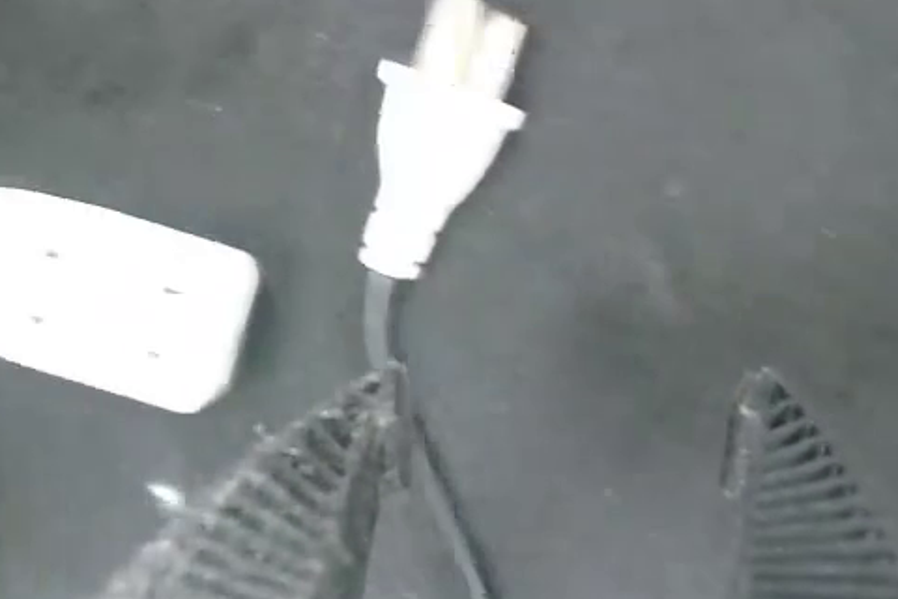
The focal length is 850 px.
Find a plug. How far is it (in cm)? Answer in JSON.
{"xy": [438, 145], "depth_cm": 16.2}
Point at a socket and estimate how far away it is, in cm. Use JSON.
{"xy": [92, 322], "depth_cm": 15.7}
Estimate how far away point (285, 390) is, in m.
0.17
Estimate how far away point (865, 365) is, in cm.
17.5
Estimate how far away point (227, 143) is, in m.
0.17
